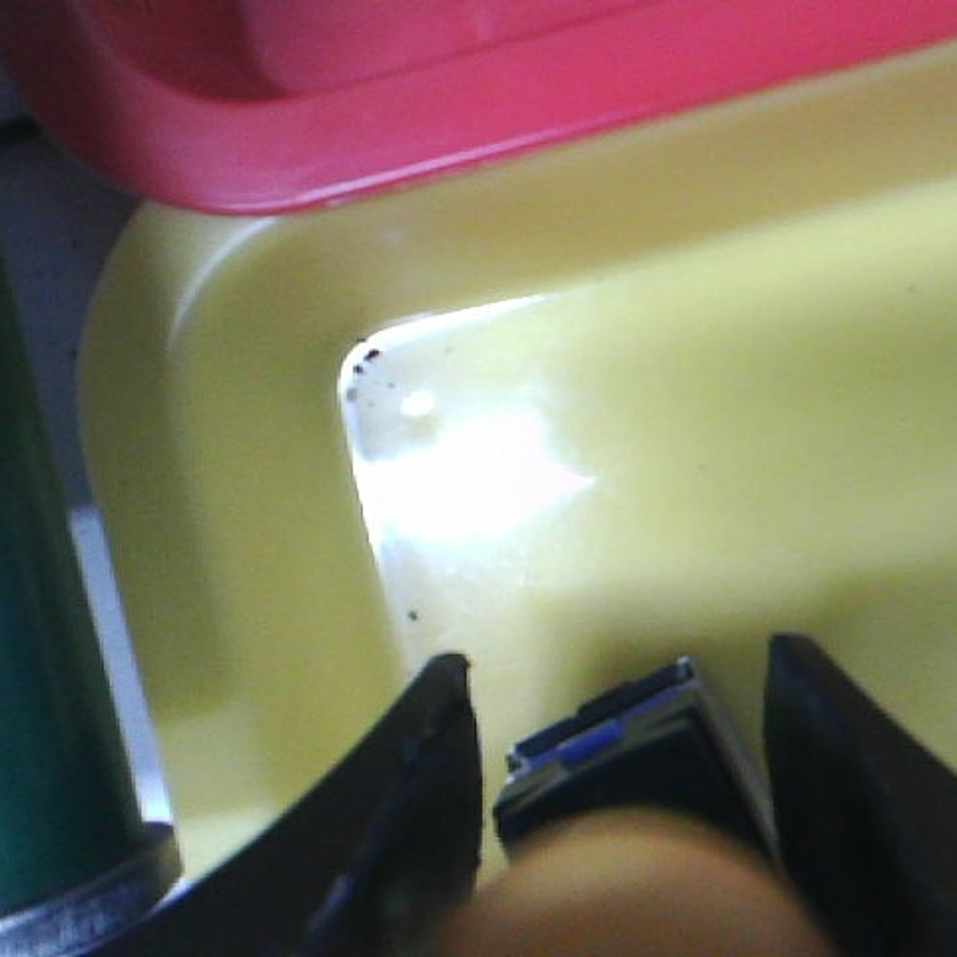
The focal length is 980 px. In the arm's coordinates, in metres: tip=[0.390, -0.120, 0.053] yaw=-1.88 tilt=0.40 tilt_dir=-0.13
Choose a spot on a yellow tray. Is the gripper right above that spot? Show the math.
Yellow tray: at (868, 359)
Going straight down, the gripper lands at: (643, 699)
Error right in the image ≈ 0.034 m
Error up in the image ≈ 0.047 m
Image right, in the arm's axes = (cos(yaw), sin(yaw)) = (cos(-1.88), sin(-1.88)) = (-0.304, -0.953)
Image up, in the arm's axes = (-sin(yaw), cos(yaw)) = (0.953, -0.304)
Move = error right × image right + error up × image up = 0.034 × (-0.304, -0.953) + 0.047 × (0.953, -0.304) = (0.034, -0.047) m
New position = tip + move = (0.390, -0.120) + (0.034, -0.047) = (0.424, -0.167) m
Length of the move = √(0.034² + (-0.047)²) = 0.058 m
Lined up (within 0.02 m)? 0.058 ≥ 0.02, so no
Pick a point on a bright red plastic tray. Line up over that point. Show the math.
Bright red plastic tray: at (208, 104)
Going straight down, the gripper lands at: (643, 699)
Error right in the image ≈ -0.055 m
Error up in the image ≈ 0.079 m
Image right, in the arm's axes = (cos(yaw), sin(yaw)) = (cos(-1.88), sin(-1.88)) = (-0.304, -0.953)
Image up, in the arm's axes = (-sin(yaw), cos(yaw)) = (0.953, -0.304)
Move = error right × image right + error up × image up = -0.055 × (-0.304, -0.953) + 0.079 × (0.953, -0.304) = (0.092, 0.028) m
New position = tip + move = (0.390, -0.120) + (0.092, 0.028) = (0.482, -0.092) m
Length of the move = √(0.092² + 0.028²) = 0.096 m
Already lined up (within 0.02 m)? 0.096 ≥ 0.02, so no
